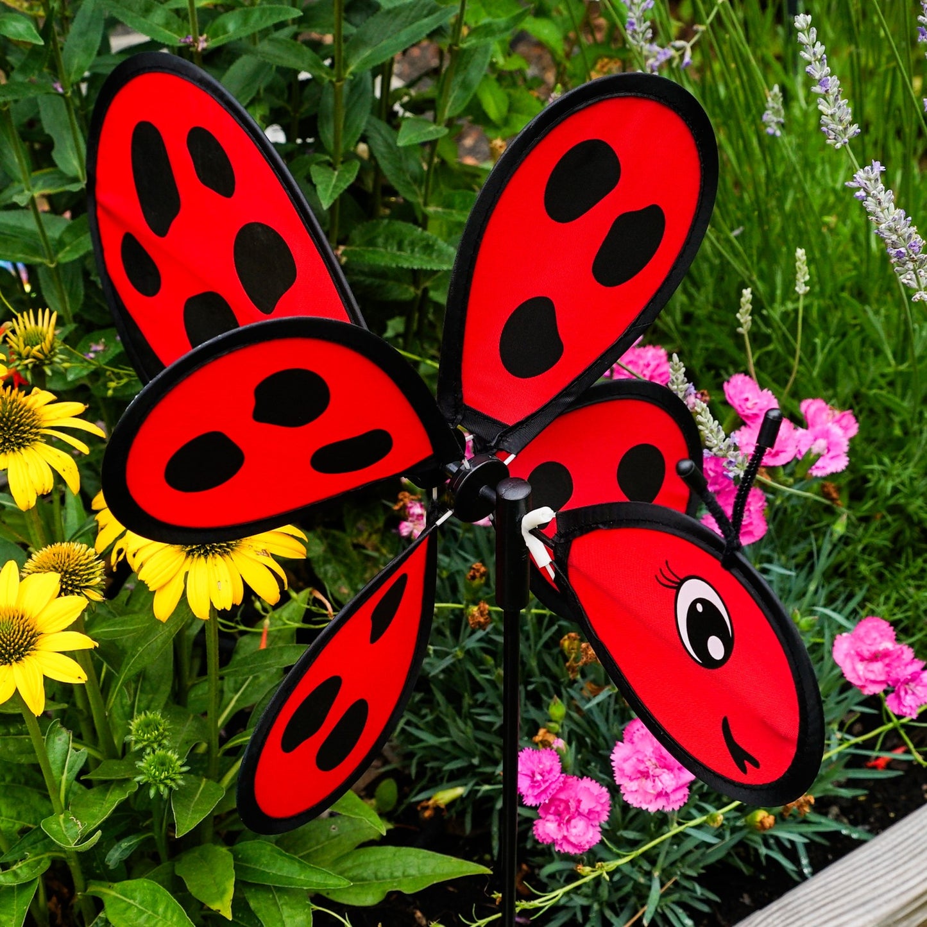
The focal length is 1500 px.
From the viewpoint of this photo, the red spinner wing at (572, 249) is 24 in away.
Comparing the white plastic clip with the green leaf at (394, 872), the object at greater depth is the green leaf.
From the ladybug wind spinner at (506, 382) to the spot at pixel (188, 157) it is 6 in.
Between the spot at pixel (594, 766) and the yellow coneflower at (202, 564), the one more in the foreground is the yellow coneflower at (202, 564).
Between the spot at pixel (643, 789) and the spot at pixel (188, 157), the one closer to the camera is the spot at pixel (188, 157).
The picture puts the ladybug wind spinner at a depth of 24 in.
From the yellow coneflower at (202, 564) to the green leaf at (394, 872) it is 9 in.
